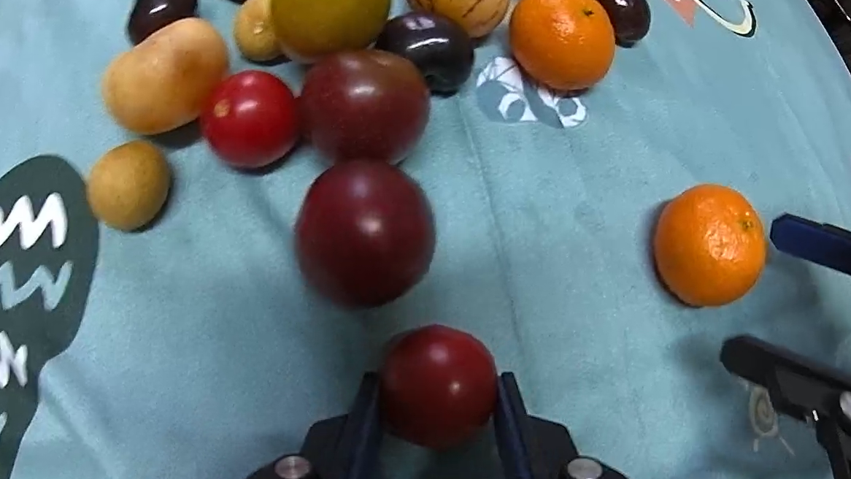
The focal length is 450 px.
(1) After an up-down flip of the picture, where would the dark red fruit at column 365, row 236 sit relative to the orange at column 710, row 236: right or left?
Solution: left
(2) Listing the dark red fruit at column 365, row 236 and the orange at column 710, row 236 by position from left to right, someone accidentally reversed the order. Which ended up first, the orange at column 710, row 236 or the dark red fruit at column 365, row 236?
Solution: the orange
